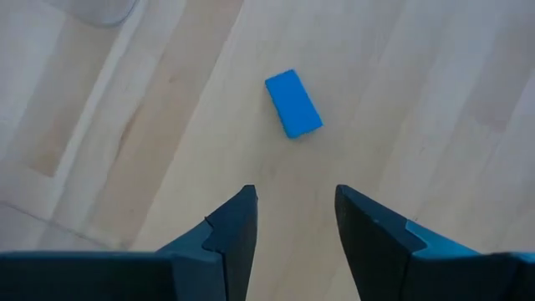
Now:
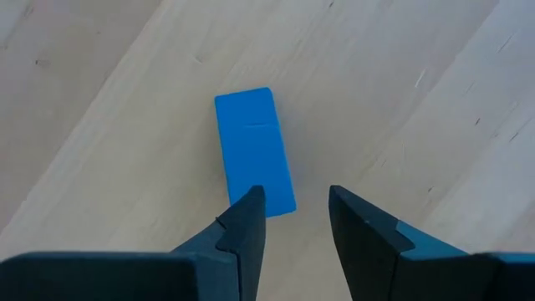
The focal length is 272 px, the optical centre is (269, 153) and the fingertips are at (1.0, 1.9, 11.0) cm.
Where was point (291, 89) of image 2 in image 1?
[306, 69]
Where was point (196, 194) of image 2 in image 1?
[263, 137]
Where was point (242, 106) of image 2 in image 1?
[284, 80]
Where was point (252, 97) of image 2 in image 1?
[285, 76]
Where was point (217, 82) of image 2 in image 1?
[265, 72]
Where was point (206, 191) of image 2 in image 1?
[269, 134]
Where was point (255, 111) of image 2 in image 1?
[289, 83]
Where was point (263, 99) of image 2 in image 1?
[292, 76]
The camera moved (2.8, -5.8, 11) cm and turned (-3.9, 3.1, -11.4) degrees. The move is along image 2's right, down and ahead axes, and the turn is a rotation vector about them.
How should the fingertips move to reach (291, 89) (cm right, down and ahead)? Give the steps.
In image 1: (306, 69)
Lens distortion: small
Without the rotation = (306, 69) rotated by (3.9, -3.1, 11.4) degrees = (310, 57)
Disparity in y = 57 - 89 = -32 px
Pixels from centre = 57 - 153 = -96 px
Depth = (focal length * move down - pixels from centre * move ahead) / disparity = (272 * (-5.8) - (-96) * 11) / (-32) = (-1577.6 - (-1056)) / (-32) = -521.6 / (-32) = 16.3 cm
Right of the camera = (x - centre x) * depth / focal length = (291 - 269) * 16.3 / 272 = 1.3 cm
Down from the camera = (y - centre y) * depth / focal length = (89 - 153) * 16.3 / 272 = -3.8 cm
From the fingertips = (right, down, depth) - fingertips = (1.3, -3.8, 16.3) - (1.0, 1.9, 11.0) = (0.3, -5.7, 5.3) cm
Between the fingers? no
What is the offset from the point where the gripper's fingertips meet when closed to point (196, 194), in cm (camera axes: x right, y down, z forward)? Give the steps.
In image 1: (263, 137)
Lens distortion: small
Without the rotation = (263, 137) rotated by (3.9, -3.1, 11.4) degrees = (253, 116)
Disparity in y = 116 - 194 = -78 px
Pixels from centre = 116 - 153 = -37 px
Depth = (focal length * move down - pixels from centre * move ahead) / disparity = (272 * (-5.8) - (-37) * 11) / (-78) = (-1577.6 - (-407)) / (-78) = -1170.6 / (-78) = 15.0 cm
Right of the camera = (x - centre x) * depth / focal length = (196 - 269) * 15.0 / 272 = -4.0 cm
Down from the camera = (y - centre y) * depth / focal length = (194 - 153) * 15.0 / 272 = 2.3 cm
From the fingertips = (right, down, depth) - fingertips = (-4.0, 2.3, 15.0) - (1.0, 1.9, 11.0) = (-5.0, 0.4, 4.0) cm
Between the fingers? no
